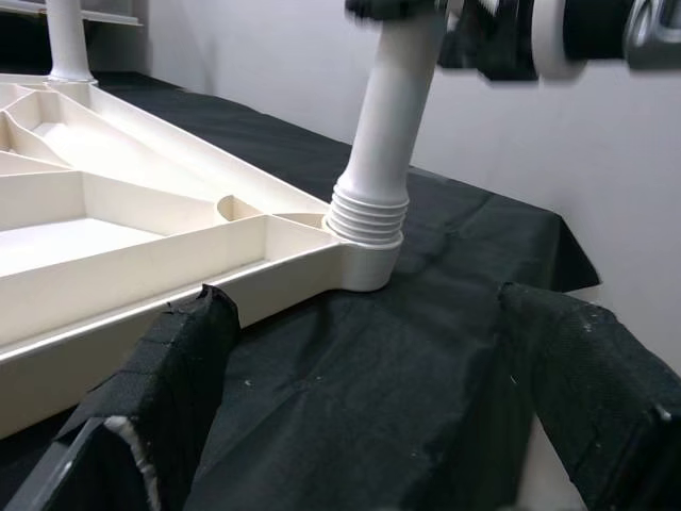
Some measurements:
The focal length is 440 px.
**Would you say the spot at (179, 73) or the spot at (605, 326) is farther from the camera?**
I think the spot at (179, 73).

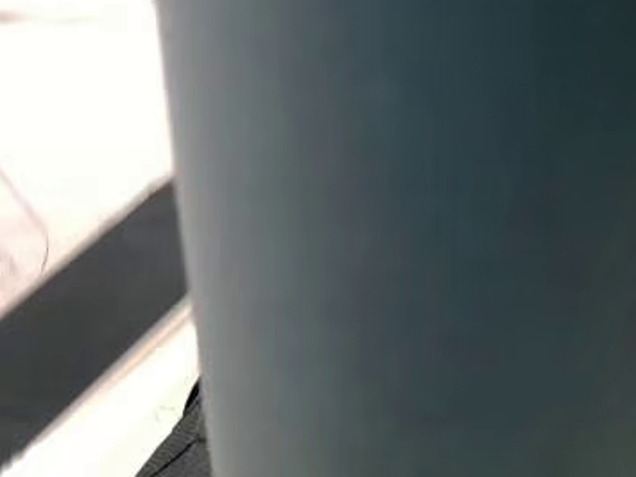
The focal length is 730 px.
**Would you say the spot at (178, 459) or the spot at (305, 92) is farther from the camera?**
I think the spot at (178, 459).

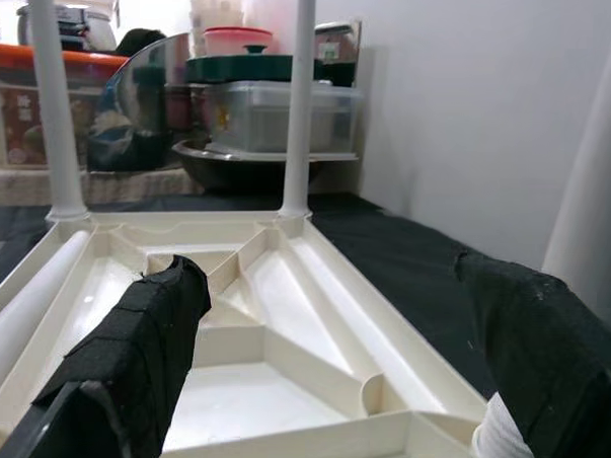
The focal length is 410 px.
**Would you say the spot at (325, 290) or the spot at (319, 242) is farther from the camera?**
I think the spot at (319, 242).

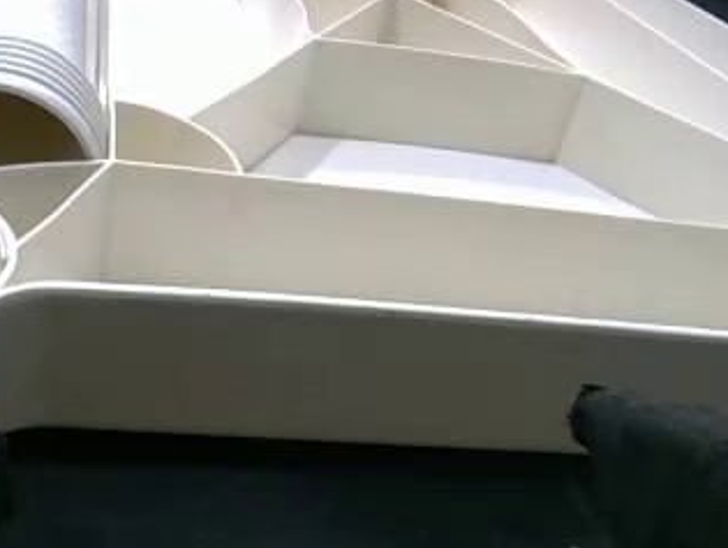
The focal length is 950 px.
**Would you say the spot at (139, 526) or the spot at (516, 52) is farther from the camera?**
I think the spot at (516, 52).

